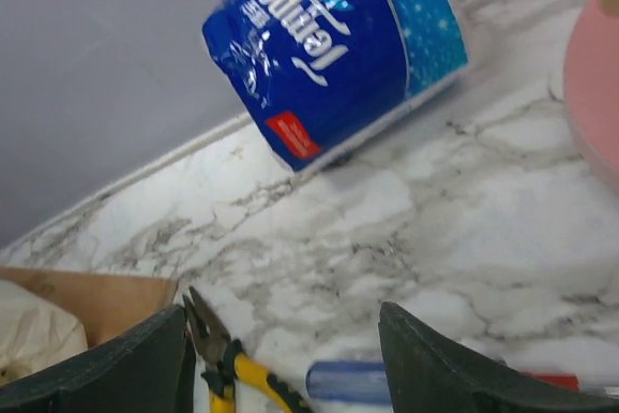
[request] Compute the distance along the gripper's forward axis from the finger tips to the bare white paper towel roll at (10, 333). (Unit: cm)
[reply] 5.6 cm
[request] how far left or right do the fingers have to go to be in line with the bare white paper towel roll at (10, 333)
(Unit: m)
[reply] left by 0.178 m
